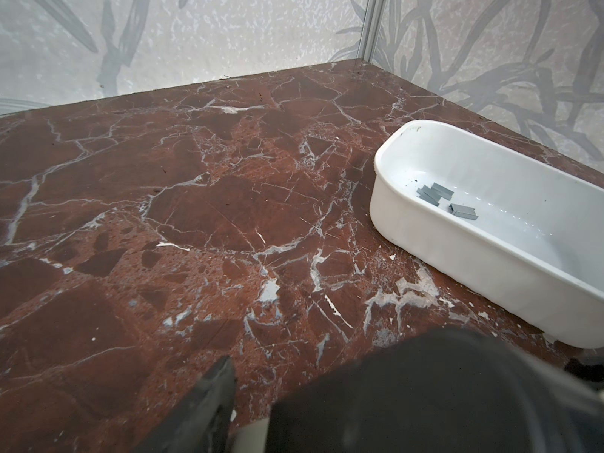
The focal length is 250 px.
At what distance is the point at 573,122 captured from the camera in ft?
1.466

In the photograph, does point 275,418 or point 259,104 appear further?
point 259,104

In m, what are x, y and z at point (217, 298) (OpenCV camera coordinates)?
(-0.063, 0.051, 0.198)

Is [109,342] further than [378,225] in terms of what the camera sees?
No

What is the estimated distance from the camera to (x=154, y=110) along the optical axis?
1.208 feet

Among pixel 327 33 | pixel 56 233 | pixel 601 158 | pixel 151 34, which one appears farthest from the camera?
pixel 327 33

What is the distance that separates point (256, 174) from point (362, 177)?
0.129m

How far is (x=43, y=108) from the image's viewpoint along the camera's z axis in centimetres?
34.4

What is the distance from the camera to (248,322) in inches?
7.38

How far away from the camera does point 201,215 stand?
0.824 feet

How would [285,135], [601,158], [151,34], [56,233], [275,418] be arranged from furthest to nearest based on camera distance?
[601,158], [151,34], [285,135], [56,233], [275,418]

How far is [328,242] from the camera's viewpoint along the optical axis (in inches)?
9.56

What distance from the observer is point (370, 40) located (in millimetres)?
667

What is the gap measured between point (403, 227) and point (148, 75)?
45.4 cm

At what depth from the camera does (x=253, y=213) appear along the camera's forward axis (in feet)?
0.847

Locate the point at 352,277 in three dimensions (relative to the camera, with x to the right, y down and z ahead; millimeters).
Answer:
(44, 42, 219)

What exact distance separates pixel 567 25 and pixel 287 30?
0.516m

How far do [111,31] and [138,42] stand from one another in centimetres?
3.2

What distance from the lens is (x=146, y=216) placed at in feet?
0.801

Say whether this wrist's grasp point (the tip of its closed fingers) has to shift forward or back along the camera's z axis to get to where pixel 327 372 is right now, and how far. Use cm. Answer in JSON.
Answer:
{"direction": "forward", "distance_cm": 7.5}

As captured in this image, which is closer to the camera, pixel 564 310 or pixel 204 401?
pixel 204 401

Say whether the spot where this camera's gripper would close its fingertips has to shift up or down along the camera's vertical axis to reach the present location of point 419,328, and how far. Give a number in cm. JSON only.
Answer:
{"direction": "down", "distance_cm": 2.5}

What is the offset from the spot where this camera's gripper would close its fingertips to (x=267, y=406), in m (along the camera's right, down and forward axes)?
(-0.027, 0.051, 0.062)

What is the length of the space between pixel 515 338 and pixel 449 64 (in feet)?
1.981

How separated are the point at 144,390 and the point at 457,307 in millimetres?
232

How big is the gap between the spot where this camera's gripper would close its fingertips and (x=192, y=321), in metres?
0.124

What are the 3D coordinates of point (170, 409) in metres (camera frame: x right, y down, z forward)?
(-0.074, 0.098, 0.153)
